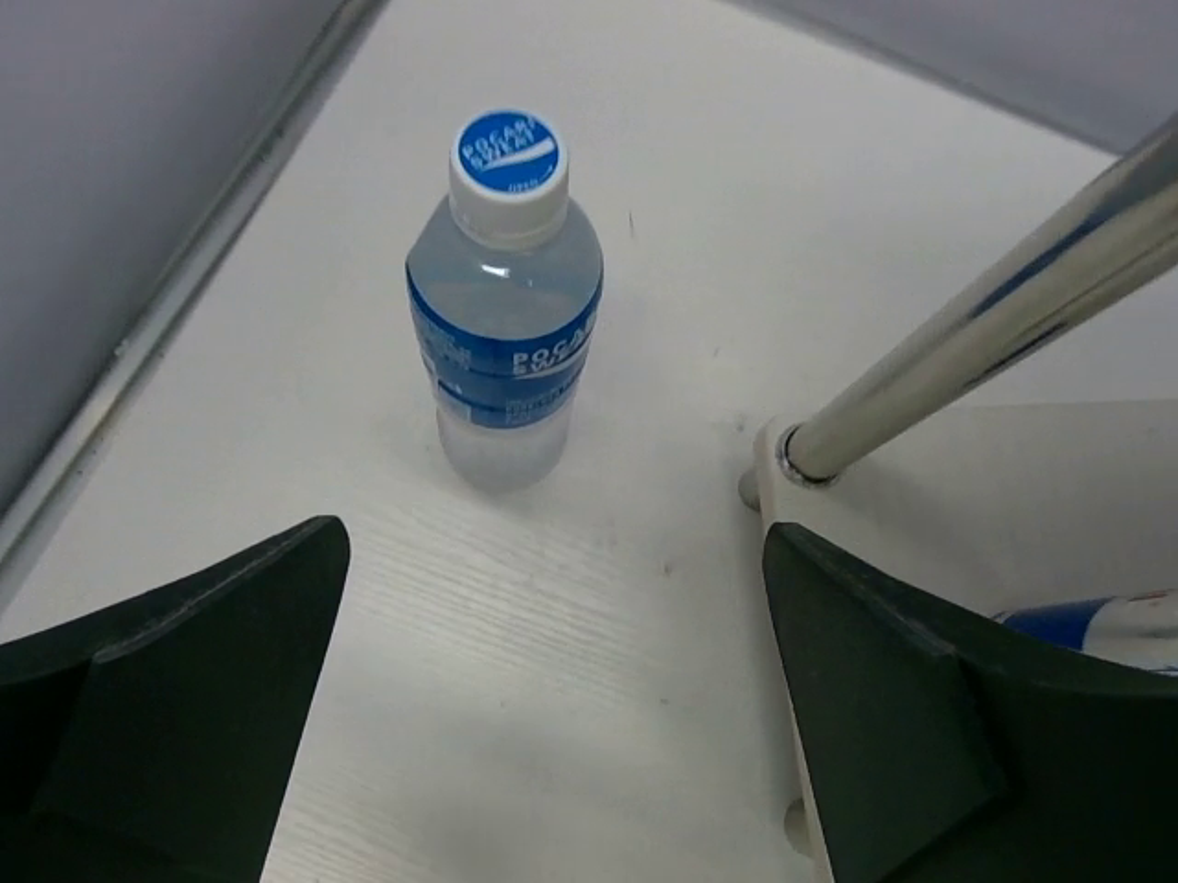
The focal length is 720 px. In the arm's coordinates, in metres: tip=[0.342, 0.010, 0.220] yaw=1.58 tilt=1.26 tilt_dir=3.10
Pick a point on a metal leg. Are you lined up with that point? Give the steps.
Metal leg: pixel (1110, 240)
Spot straight below the gripper: (506, 645)
Gap right in the picture ≈ 0.113 m
Gap up in the picture ≈ 0.059 m
Picture right, in the arm's axes = (cos(yaw), sin(yaw)) = (cos(1.58), sin(1.58)) = (-0.009, 1.000)
Picture up, in the arm's axes = (-sin(yaw), cos(yaw)) = (-1.000, -0.009)
Move = gap right · picture right + gap up · picture up = 0.113 · (-0.009, 1.000) + 0.059 · (-1.000, -0.009) = (-0.060, 0.112) m
New position = tip + move = (0.342, 0.010) + (-0.060, 0.112) = (0.282, 0.122) m
Distance to move = √((-0.060)² + 0.112²) = 0.127 m
Lined up (within 0.02 m)? 0.127 ≥ 0.02, so no
